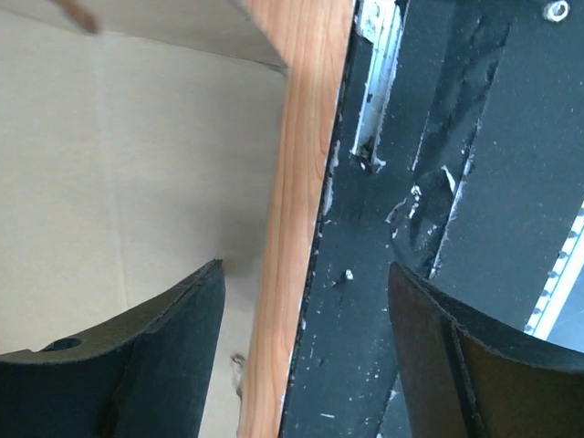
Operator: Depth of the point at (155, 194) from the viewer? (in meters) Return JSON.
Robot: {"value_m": 0.223}
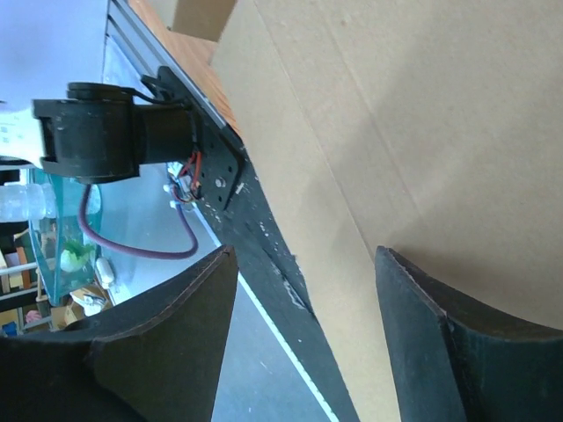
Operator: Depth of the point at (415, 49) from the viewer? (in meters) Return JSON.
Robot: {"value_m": 0.132}
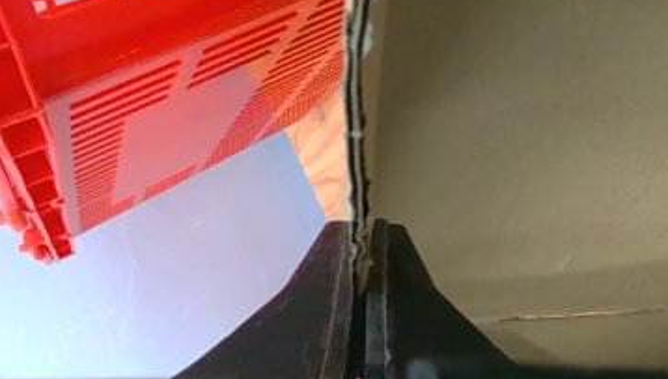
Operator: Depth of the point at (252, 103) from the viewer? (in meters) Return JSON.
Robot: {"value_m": 0.448}
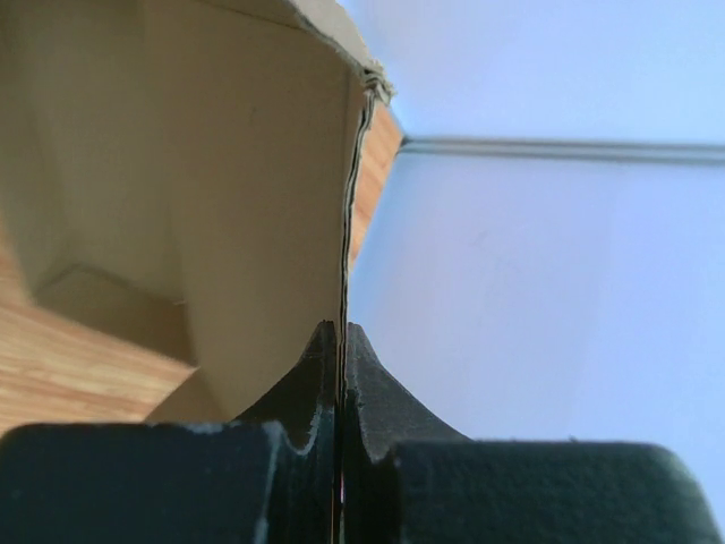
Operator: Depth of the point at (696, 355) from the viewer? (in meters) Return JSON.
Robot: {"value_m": 0.707}
